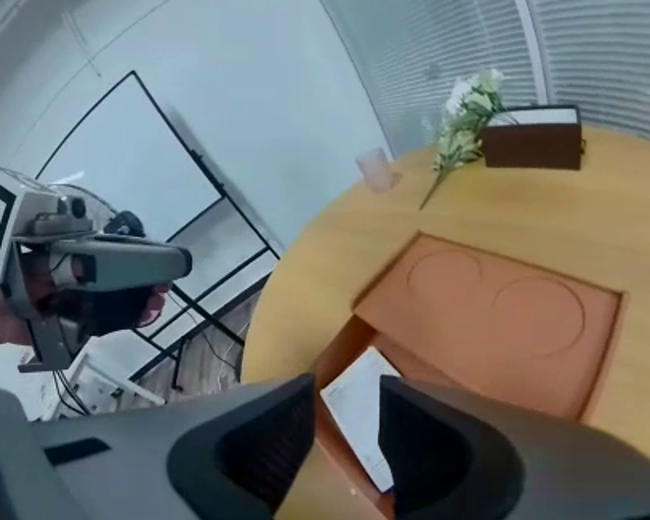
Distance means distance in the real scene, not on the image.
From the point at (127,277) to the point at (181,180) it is 151 cm.
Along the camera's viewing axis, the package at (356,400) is 25 cm out.
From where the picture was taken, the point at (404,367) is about 26 cm away.
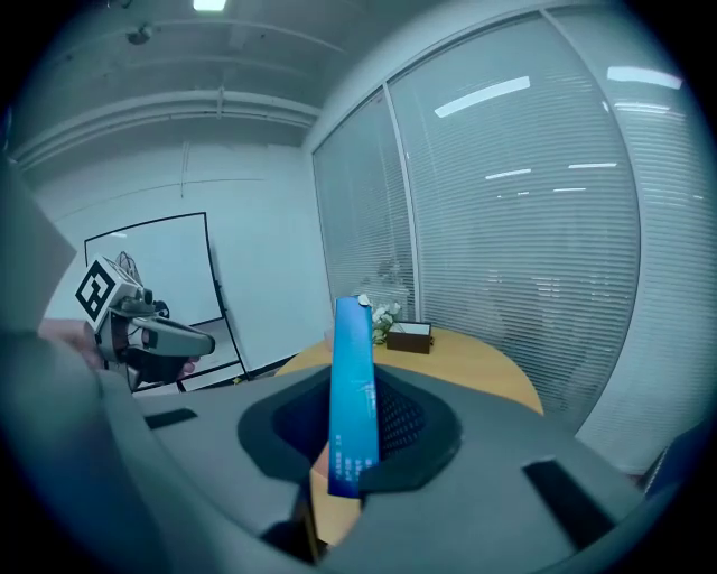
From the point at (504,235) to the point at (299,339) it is 218 cm.
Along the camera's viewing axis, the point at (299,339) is 202 cm out.
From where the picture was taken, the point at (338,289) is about 184 cm away.
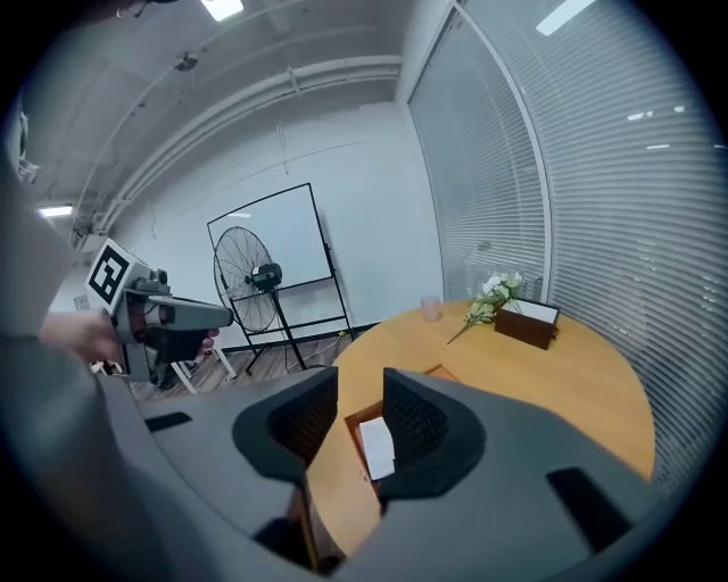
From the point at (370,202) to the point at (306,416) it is 200 cm.
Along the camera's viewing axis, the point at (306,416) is 7 cm out.
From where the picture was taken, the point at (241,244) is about 114 cm away.
